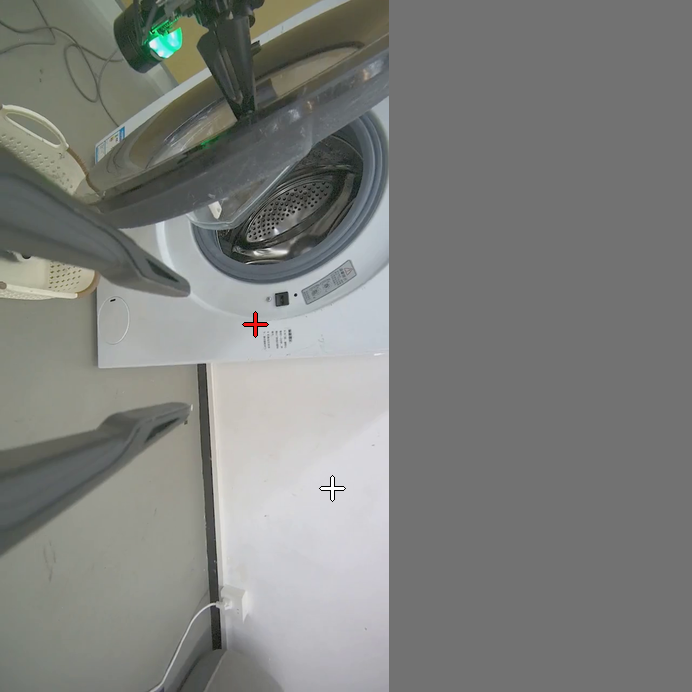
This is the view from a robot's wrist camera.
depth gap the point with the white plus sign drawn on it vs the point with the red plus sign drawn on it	0.391 m.
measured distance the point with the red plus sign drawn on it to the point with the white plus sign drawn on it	0.723 m.
